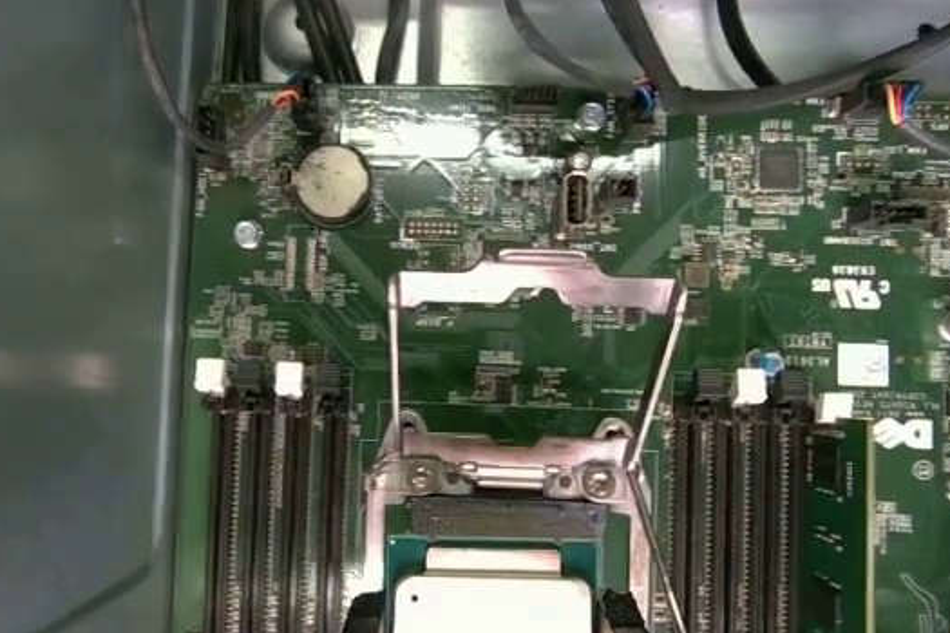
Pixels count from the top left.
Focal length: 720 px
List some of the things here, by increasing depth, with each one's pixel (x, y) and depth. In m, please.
- metal CPU socket bracket: [605, 469]; 0.186 m
- black RAM slot: [681, 505]; 0.189 m

